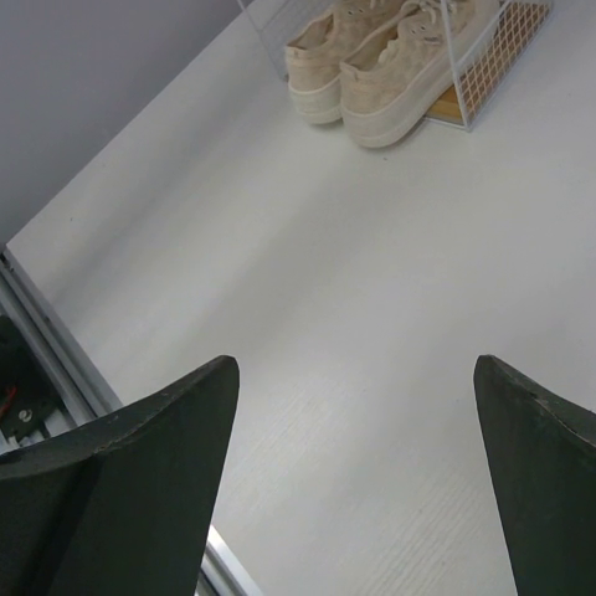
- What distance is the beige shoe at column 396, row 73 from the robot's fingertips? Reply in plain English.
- I estimate 0.442 m.
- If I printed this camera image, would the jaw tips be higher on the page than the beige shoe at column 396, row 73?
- No.
